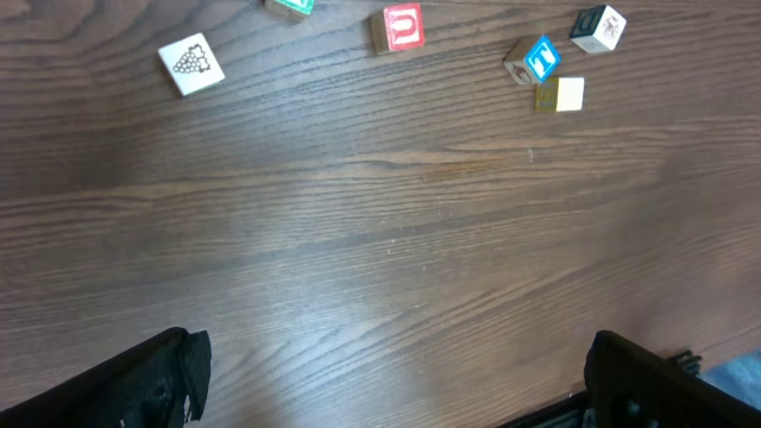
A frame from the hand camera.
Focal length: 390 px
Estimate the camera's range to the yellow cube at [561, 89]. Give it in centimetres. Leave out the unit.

35.6

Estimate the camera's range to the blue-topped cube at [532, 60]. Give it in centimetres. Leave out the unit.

33.7

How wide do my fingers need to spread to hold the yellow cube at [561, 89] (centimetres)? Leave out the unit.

3.0

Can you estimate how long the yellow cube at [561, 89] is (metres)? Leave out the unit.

0.043

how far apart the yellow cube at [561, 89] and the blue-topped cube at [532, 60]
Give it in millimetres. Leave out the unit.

44

